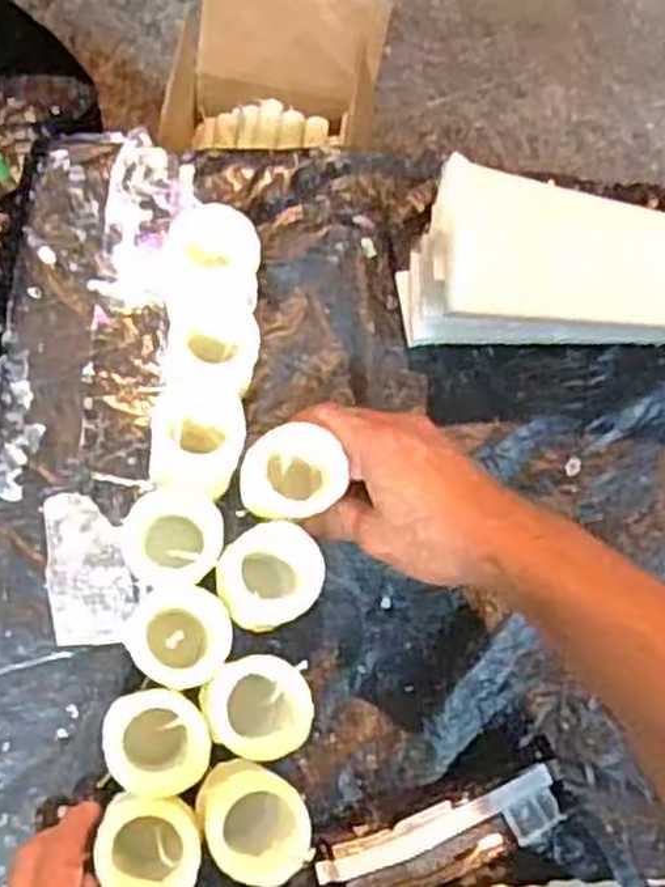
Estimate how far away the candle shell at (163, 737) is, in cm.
50.6
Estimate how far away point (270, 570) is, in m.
0.520
